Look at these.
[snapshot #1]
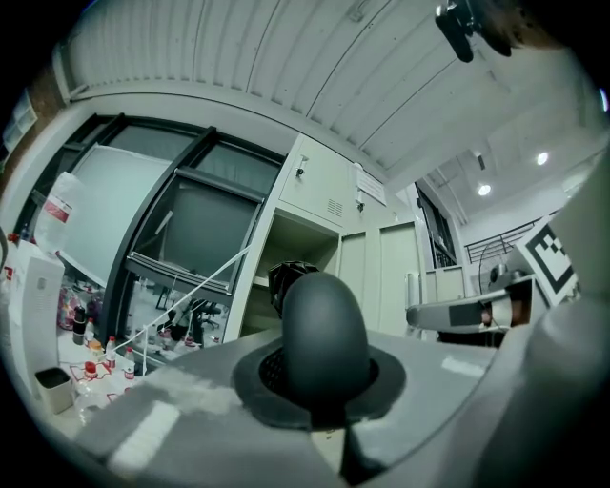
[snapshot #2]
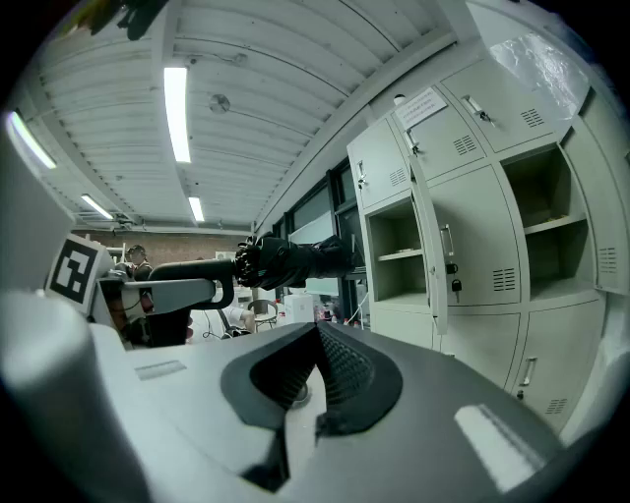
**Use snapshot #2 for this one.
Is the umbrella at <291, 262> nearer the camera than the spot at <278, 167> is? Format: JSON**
{"value": true}

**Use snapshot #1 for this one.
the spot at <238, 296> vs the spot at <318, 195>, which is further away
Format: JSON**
{"value": "spot at <318, 195>"}

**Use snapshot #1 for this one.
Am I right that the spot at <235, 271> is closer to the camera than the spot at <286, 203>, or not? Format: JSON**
{"value": false}

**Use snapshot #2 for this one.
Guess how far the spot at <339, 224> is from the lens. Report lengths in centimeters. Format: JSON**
{"value_cm": 187.2}

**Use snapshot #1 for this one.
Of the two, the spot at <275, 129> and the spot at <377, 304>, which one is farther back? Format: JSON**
{"value": "spot at <275, 129>"}

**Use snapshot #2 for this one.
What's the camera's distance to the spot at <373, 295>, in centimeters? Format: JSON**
{"value_cm": 63.4}

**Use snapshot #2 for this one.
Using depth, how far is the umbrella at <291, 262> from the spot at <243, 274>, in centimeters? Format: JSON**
{"value_cm": 7.1}

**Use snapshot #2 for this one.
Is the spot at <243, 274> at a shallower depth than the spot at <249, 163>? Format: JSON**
{"value": true}

